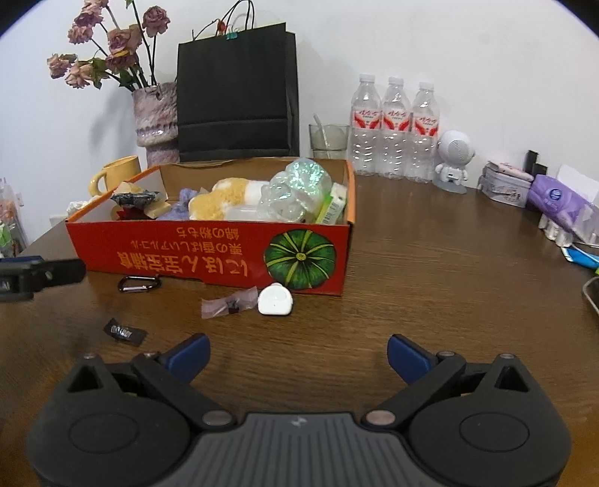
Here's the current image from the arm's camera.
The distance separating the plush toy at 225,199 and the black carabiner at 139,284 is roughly 14.1 centimeters.
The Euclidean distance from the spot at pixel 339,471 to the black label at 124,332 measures 22.2 centimeters.
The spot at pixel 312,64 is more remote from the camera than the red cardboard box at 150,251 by 24.9 centimeters.
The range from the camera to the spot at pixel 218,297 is 24.8 centimeters.
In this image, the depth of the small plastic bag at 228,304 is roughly 22.8 centimeters.
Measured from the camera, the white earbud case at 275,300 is 22.7 centimeters away.
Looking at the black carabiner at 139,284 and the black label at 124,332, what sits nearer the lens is the black label.
